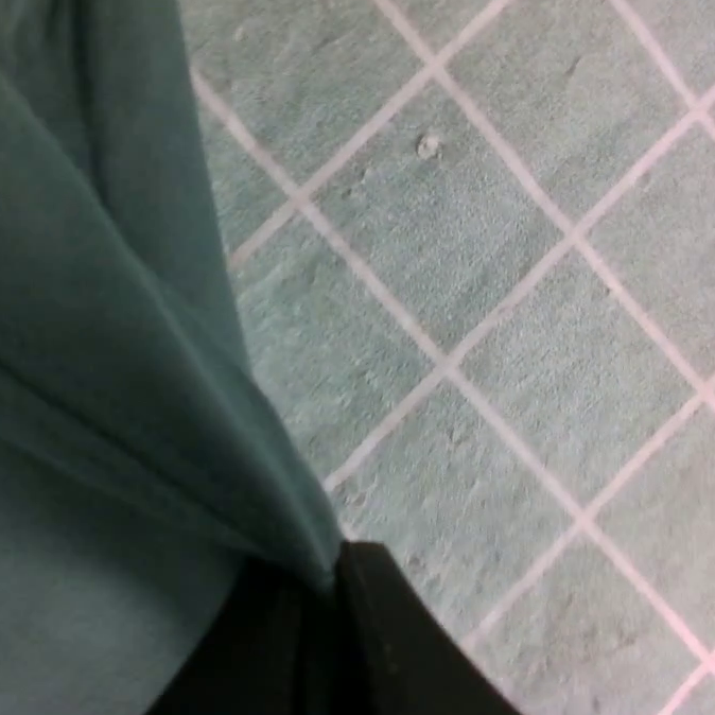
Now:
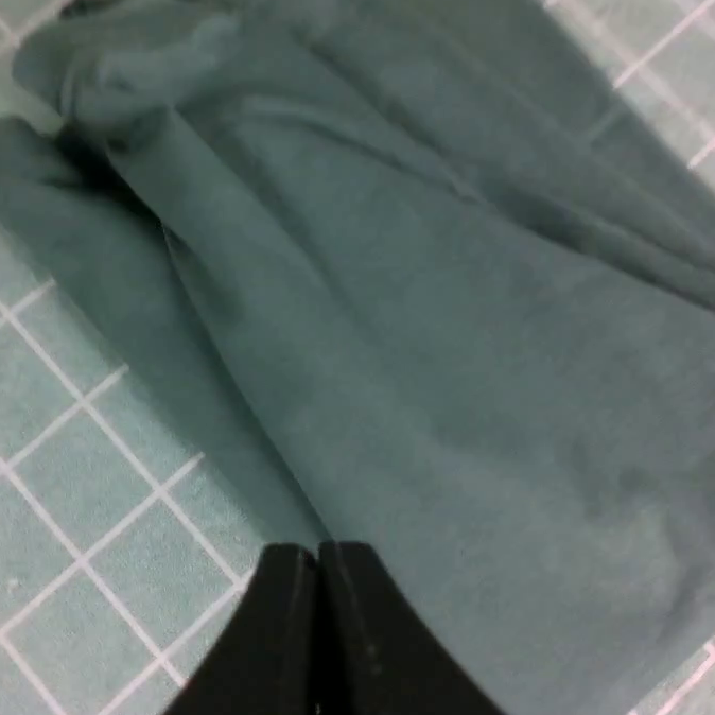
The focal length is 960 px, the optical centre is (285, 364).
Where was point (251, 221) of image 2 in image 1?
out of view
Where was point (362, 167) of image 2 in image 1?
out of view
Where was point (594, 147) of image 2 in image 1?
out of view
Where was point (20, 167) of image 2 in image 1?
out of view
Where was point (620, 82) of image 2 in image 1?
out of view
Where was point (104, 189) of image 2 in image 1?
out of view
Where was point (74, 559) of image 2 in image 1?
out of view
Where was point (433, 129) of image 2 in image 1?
out of view
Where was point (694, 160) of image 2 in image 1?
out of view
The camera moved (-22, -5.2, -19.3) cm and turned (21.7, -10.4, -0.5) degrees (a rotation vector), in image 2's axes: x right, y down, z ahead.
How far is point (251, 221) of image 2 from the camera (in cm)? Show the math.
Same point in image 1: out of view, so can't triangulate
Depth ≈ 33.3 cm
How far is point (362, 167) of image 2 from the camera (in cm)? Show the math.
Same point in image 1: out of view, so can't triangulate
Depth ≈ 36.4 cm
